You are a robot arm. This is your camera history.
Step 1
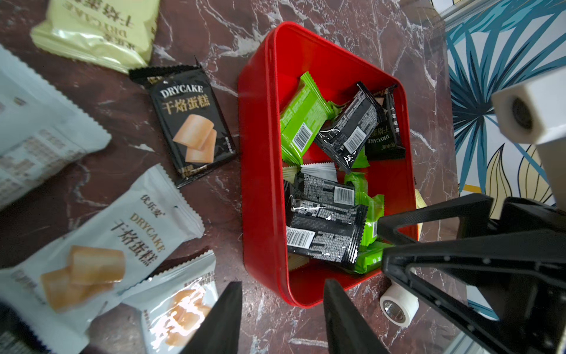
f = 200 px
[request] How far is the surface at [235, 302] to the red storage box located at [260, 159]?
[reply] approx. 8 cm
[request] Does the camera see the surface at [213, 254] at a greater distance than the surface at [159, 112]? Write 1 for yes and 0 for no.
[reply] 1
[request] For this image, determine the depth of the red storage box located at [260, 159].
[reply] approx. 14 cm
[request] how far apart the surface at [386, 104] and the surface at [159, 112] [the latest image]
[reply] approx. 22 cm
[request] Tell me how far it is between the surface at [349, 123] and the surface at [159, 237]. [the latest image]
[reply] approx. 19 cm
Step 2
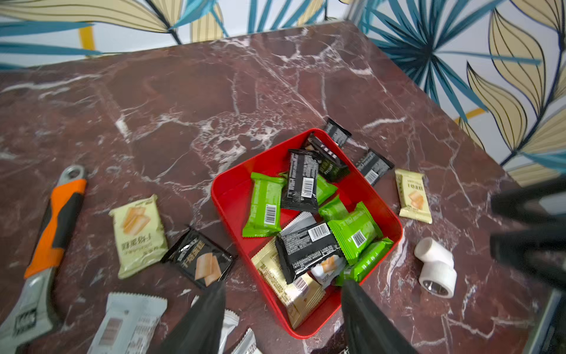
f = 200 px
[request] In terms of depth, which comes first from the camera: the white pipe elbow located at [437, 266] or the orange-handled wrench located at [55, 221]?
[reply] the orange-handled wrench
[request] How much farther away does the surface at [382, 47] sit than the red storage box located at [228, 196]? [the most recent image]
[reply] approx. 33 cm
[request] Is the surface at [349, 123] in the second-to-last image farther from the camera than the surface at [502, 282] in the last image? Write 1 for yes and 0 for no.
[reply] 0
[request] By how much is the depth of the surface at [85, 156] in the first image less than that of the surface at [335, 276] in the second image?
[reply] 13 cm
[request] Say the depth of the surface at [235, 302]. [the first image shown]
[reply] approx. 8 cm
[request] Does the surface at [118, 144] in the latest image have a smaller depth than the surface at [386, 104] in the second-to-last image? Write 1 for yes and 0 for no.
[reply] 0
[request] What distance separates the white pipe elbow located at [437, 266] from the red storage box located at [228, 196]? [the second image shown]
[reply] approx. 30 cm
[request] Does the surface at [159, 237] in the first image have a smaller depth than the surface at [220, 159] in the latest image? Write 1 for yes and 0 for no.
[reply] 1
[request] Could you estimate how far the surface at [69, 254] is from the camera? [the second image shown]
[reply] approx. 22 cm
